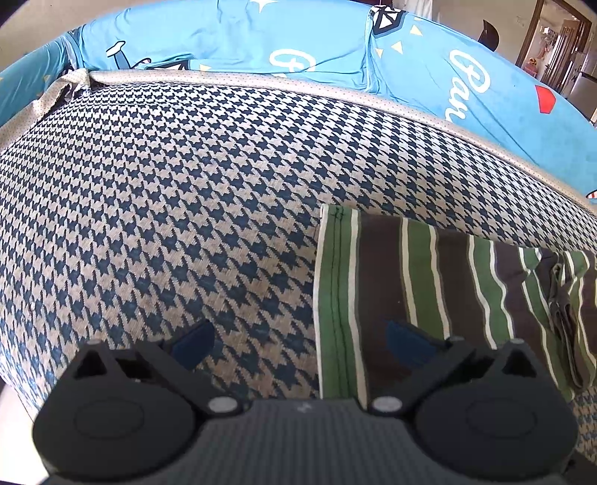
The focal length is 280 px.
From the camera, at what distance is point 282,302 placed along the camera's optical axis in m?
0.186

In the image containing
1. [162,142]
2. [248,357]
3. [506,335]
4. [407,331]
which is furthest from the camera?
[162,142]

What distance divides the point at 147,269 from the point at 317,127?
0.251 m

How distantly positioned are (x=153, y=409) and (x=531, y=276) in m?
0.318

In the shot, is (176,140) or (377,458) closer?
(377,458)

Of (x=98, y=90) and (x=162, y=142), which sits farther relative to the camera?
(x=98, y=90)

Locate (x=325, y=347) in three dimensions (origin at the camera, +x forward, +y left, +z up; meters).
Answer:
(0.170, -0.013, -0.056)

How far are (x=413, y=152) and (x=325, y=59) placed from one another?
23.7cm

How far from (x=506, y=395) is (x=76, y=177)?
1.290 feet

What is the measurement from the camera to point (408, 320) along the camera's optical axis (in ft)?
0.610

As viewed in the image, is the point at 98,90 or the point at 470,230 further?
the point at 98,90

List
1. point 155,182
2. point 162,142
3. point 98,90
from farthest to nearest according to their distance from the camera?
point 98,90 → point 162,142 → point 155,182

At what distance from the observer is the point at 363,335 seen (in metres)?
0.176

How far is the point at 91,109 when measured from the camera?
1.076ft

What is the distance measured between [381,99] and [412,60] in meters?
0.097

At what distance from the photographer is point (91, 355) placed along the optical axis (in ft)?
0.217

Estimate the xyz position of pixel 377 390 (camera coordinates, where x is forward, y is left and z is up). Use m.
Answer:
(0.155, -0.044, -0.082)

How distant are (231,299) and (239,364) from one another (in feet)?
0.150

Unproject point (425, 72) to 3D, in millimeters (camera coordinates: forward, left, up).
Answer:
(362, -203, 312)

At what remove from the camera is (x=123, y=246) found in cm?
19.5

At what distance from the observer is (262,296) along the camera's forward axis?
18.6 cm

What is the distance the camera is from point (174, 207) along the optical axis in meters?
0.225

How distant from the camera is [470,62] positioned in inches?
12.86
